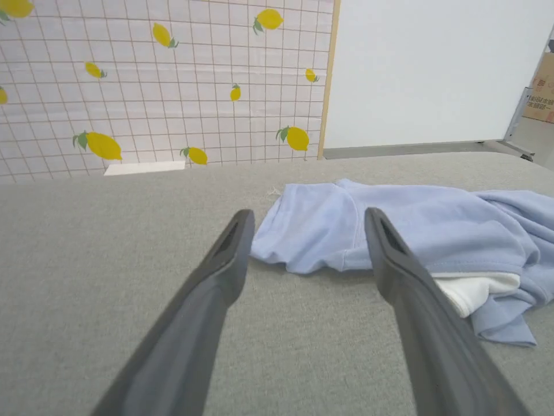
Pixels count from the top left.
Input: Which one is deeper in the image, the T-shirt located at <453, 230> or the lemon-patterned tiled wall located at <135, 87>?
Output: the lemon-patterned tiled wall
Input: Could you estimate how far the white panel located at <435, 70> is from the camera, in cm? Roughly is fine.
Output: about 111 centimetres
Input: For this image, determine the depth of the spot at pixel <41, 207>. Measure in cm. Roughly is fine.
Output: about 34 centimetres
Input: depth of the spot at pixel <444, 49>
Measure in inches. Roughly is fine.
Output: about 42 inches
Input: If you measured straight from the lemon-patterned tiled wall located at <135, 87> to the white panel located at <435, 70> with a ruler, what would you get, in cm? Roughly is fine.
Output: about 114 centimetres
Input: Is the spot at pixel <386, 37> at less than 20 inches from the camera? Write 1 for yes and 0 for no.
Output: 0
